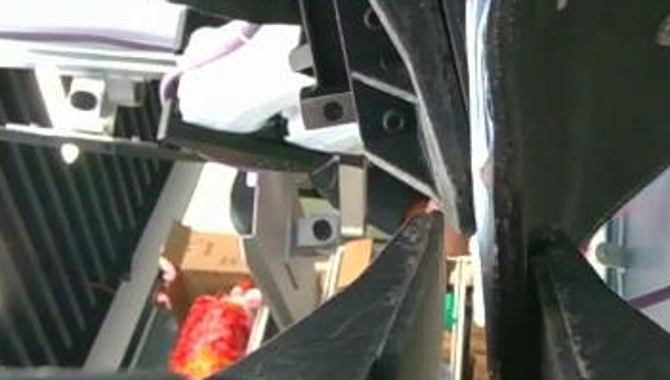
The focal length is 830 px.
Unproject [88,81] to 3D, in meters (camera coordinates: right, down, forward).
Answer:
(-0.250, -0.116, 0.923)

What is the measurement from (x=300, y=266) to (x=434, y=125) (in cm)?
86.1

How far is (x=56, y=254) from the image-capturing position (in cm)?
405.3

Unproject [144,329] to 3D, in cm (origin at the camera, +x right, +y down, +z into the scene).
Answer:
(-84.4, 63.3, 408.9)

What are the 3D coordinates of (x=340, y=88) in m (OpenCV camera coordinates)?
(0.003, -0.031, 0.256)

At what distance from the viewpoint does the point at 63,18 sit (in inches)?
34.96

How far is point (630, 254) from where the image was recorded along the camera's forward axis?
0.761 metres

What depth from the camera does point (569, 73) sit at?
13.7cm

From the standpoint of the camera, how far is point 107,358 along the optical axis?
4.053m

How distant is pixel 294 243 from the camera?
98.9cm

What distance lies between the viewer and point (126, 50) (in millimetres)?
897

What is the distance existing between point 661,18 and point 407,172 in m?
0.093

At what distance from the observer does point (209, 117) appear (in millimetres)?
557

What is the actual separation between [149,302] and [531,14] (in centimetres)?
408.8

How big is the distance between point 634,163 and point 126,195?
4169 mm

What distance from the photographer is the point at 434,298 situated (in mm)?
124

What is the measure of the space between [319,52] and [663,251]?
49.1 cm
